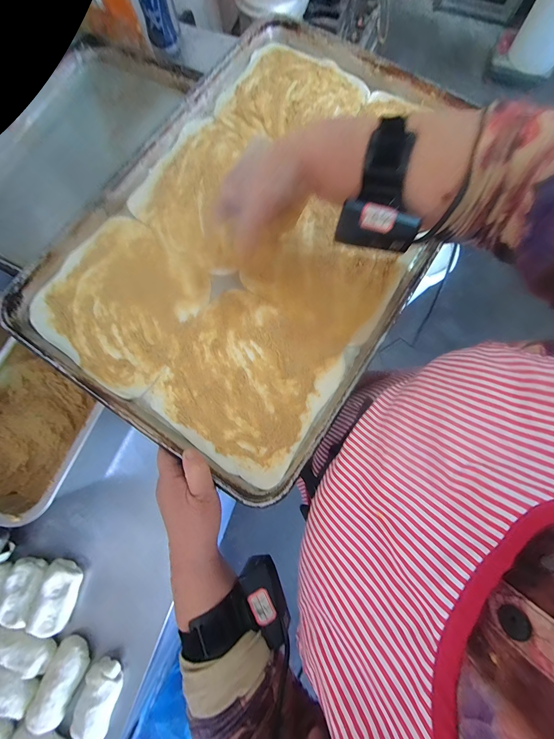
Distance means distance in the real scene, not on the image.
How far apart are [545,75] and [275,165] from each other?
2.517 metres

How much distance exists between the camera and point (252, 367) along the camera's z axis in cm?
33.4

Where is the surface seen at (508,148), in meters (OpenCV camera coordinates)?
(0.166, -0.158, 0.199)

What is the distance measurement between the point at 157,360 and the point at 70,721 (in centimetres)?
56.3

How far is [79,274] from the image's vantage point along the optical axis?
36.3cm

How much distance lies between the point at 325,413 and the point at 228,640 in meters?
0.226

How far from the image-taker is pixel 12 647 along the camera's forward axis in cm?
43.6

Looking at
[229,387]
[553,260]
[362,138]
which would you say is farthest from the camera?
[229,387]

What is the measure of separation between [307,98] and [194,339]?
0.396 metres

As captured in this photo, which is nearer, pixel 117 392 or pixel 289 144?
pixel 289 144

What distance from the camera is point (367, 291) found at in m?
0.348

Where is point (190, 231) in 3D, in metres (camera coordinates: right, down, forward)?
(-0.116, -0.182, 0.372)

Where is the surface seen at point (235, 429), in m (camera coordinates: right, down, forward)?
(-0.048, 0.069, 0.318)

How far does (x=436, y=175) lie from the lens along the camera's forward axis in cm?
22.6

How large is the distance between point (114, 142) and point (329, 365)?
0.502m

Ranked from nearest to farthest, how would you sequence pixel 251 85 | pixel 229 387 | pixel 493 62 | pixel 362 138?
pixel 362 138 < pixel 229 387 < pixel 251 85 < pixel 493 62

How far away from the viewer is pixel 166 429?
318 mm

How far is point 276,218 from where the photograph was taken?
10.69 inches

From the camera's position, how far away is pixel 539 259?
21.2cm

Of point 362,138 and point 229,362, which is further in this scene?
point 229,362

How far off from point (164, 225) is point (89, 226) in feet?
0.318

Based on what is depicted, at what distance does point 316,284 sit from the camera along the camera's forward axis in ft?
1.158

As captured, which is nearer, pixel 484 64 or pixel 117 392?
pixel 117 392
